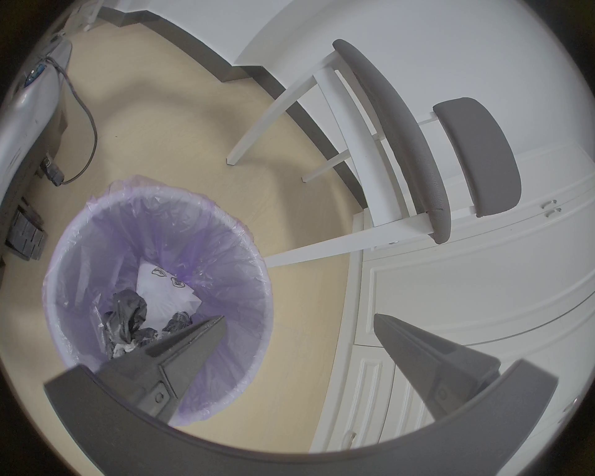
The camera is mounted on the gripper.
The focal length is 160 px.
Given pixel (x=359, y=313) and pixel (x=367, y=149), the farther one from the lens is pixel (x=359, y=313).
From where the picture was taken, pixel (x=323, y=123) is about 80.9 centimeters away.
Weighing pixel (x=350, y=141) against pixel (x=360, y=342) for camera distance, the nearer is pixel (x=350, y=141).
